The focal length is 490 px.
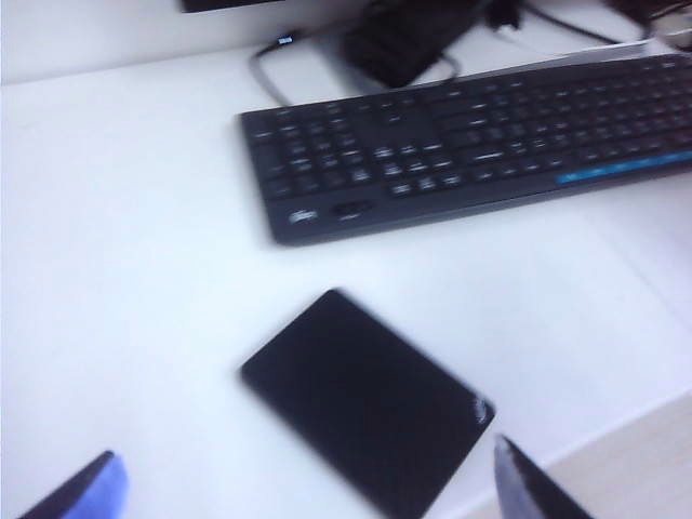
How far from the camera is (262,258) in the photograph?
32.1 centimetres

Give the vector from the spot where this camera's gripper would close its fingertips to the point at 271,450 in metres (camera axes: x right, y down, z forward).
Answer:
(-0.033, 0.058, 0.154)

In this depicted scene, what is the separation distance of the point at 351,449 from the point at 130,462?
108 millimetres

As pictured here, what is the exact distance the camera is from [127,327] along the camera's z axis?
28.5 cm

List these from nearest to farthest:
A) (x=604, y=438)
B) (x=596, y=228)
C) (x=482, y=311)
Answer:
1. (x=604, y=438)
2. (x=482, y=311)
3. (x=596, y=228)

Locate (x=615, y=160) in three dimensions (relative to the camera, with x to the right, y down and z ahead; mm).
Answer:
(199, -77, 377)

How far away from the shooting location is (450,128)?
0.383 metres

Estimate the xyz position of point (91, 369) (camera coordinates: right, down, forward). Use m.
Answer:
(-0.143, 0.059, 0.268)

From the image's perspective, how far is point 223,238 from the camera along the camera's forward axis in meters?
0.330

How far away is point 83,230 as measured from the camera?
0.326 metres

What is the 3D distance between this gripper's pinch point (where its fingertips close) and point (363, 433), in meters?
0.158

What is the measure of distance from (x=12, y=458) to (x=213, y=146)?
0.245 metres

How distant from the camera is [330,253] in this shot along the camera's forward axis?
0.328 m

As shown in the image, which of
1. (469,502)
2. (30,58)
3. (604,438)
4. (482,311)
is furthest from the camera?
(30,58)

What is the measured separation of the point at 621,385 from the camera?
0.284m

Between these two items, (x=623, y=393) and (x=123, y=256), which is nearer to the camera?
(x=623, y=393)

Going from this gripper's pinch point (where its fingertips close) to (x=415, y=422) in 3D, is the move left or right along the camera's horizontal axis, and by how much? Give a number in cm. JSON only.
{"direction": "right", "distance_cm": 4.0}

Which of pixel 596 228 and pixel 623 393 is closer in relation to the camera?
pixel 623 393

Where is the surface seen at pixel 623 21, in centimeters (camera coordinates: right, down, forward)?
(30.5, -27.3, 55.9)

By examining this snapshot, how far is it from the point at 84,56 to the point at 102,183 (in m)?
0.153

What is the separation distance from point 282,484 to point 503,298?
173 mm

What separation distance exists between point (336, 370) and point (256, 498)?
2.84 inches

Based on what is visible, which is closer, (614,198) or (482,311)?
(482,311)

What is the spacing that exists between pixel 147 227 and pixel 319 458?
19.2 cm

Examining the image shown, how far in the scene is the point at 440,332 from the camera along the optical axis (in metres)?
0.297

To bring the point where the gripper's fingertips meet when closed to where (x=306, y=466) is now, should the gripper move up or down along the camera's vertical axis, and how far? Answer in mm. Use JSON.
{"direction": "down", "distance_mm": 64}

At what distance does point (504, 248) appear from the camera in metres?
0.342
